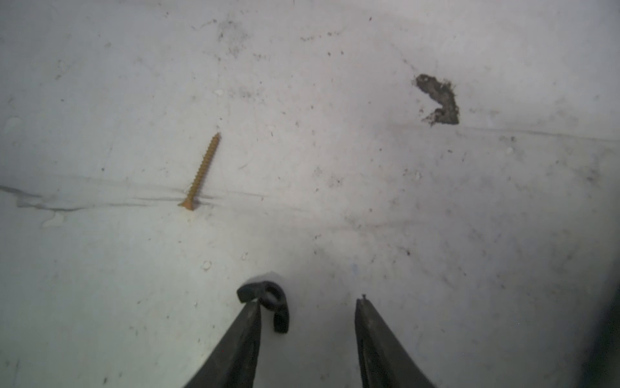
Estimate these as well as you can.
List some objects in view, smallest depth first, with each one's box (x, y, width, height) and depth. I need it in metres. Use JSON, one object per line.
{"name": "black plastic hook", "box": [237, 281, 53, 52], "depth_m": 0.100}
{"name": "brass screw", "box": [179, 132, 42, 79], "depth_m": 0.104}

